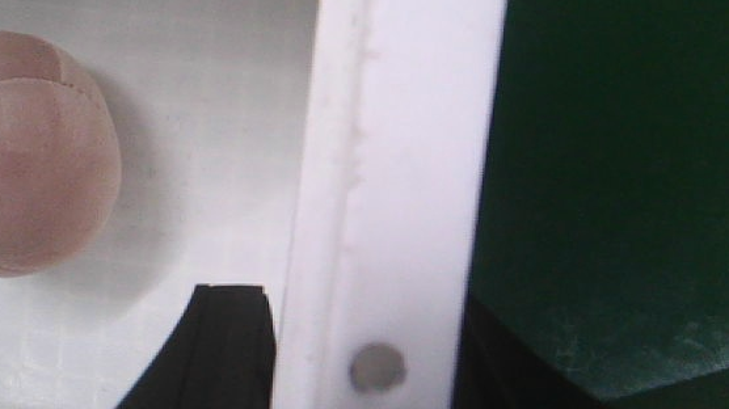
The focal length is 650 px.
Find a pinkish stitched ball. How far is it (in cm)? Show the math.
Pixel: (13, 148)
Edges: (13, 33), (13, 275)
Size in the image = 275 − 33 = 242 px
True size ≈ 8.5 cm
Distance from the camera = focal length × true size / size in the image = 650 × 8.5 / 242 = 22.8 cm
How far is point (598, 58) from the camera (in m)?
0.28
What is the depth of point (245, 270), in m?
0.28
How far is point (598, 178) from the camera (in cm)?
27.8
